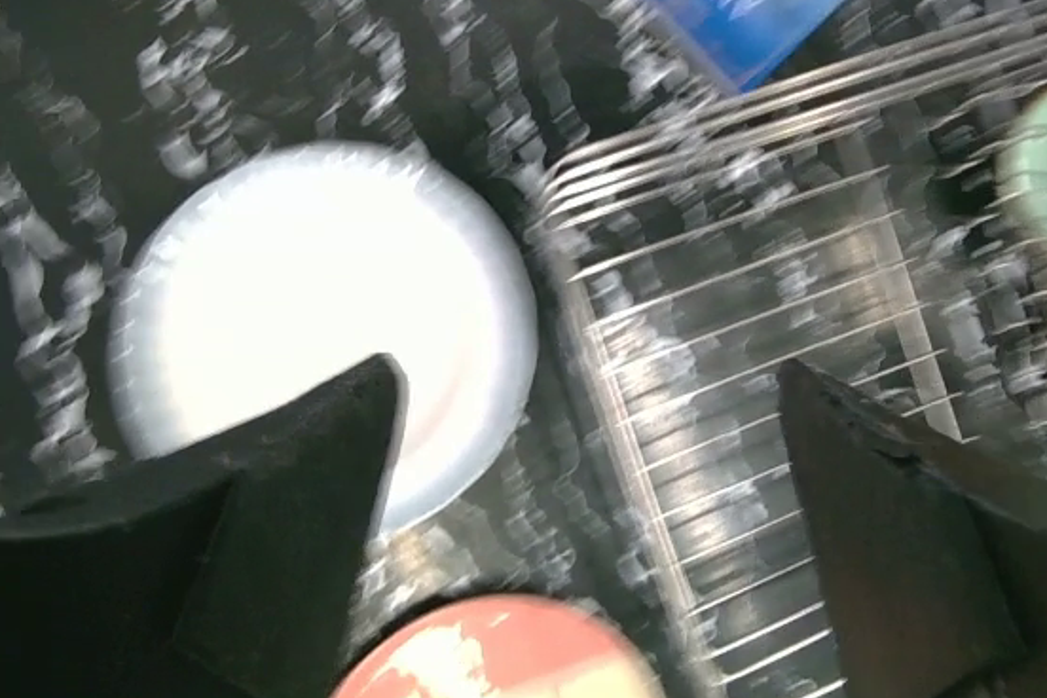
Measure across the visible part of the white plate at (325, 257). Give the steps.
Real size ≈ 20.9 cm
Opposite edges: (136, 263), (528, 382)
Size in the image = sqrt((528 - 136)^2 + (382 - 263)^2) = 410 px
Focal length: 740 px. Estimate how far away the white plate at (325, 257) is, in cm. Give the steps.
Depth = focal length * real size / size in the image = 740 * 20.9 / 410 = 37.7 cm
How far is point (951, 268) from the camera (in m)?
0.50
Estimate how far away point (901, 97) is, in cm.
49.5
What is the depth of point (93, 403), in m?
0.40
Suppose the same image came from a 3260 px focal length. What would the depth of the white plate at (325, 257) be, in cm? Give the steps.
Depth = focal length * real size / size in the image = 3260 * 20.9 / 410 = 166.2 cm
